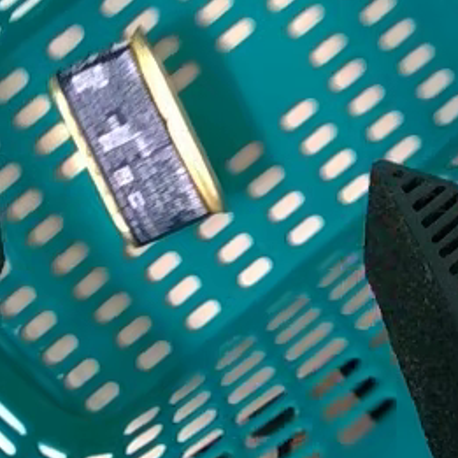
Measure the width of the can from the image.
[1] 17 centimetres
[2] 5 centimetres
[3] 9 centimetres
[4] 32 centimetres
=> [2] 5 centimetres
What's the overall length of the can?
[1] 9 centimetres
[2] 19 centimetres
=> [1] 9 centimetres
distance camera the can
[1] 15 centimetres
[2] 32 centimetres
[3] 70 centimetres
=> [2] 32 centimetres
